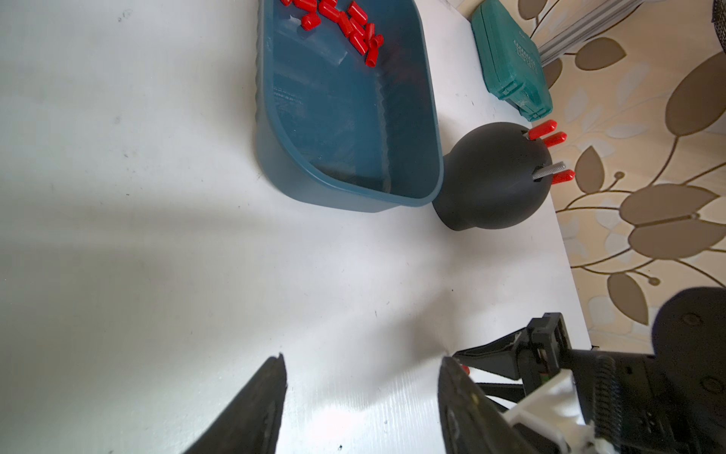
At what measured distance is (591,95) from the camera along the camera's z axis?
641 mm

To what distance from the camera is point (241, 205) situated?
182 millimetres

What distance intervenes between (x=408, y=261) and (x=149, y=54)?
262 millimetres

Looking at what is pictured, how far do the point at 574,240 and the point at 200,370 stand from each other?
825 mm

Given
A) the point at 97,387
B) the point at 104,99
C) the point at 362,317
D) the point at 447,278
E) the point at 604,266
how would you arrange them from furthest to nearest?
1. the point at 604,266
2. the point at 447,278
3. the point at 362,317
4. the point at 104,99
5. the point at 97,387

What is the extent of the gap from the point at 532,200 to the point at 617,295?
21.97 inches

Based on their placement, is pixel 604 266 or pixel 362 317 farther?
pixel 604 266

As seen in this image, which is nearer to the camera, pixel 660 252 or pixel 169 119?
pixel 169 119

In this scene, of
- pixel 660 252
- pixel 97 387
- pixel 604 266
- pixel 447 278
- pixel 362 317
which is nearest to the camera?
pixel 97 387

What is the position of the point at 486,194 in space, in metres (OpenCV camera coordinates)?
(0.135, -0.032, 0.276)

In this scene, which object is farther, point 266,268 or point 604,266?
point 604,266

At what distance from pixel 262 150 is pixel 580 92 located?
846mm

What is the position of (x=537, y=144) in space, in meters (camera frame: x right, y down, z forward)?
(0.184, -0.080, 0.264)

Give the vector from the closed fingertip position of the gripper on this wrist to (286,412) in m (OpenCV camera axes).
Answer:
(-0.052, 0.069, 0.077)

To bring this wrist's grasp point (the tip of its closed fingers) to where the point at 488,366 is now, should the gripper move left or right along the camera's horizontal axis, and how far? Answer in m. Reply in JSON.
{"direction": "right", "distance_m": 0.124}

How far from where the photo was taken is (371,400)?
21.3 cm

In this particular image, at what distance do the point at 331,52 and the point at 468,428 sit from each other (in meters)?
0.31

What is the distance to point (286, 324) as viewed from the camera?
0.18m

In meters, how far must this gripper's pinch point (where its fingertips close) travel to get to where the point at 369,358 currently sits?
0.14

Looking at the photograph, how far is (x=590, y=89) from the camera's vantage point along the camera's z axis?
0.64m

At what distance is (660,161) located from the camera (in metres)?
0.55

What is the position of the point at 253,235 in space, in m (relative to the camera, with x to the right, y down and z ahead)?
(-0.079, 0.006, 0.183)

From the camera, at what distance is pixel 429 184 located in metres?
0.23

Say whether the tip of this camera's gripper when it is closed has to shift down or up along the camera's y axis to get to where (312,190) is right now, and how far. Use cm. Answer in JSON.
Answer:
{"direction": "up", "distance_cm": 7.3}

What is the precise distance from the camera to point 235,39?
20.7cm

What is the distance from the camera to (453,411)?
0.271 feet

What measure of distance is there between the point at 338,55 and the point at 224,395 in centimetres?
30.4
